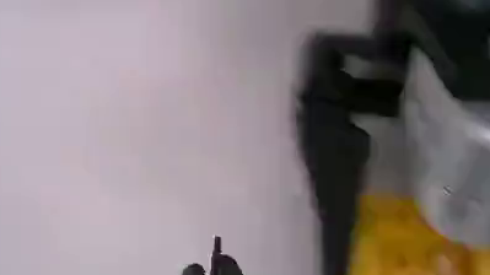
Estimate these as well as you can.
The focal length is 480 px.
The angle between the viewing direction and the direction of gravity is 23°.
